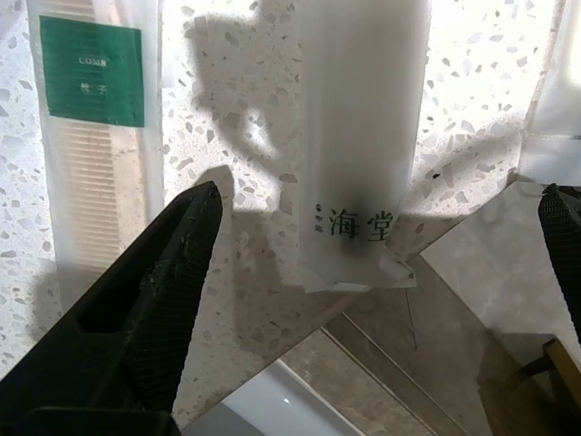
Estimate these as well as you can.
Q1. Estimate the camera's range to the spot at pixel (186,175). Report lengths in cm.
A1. 15.3

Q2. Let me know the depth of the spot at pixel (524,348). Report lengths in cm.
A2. 115.8

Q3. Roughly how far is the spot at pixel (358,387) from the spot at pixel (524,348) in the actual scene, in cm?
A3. 87.9

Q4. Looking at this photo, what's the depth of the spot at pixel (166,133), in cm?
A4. 14.9

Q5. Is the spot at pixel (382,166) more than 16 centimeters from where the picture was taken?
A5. no

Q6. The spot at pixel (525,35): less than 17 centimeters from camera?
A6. yes

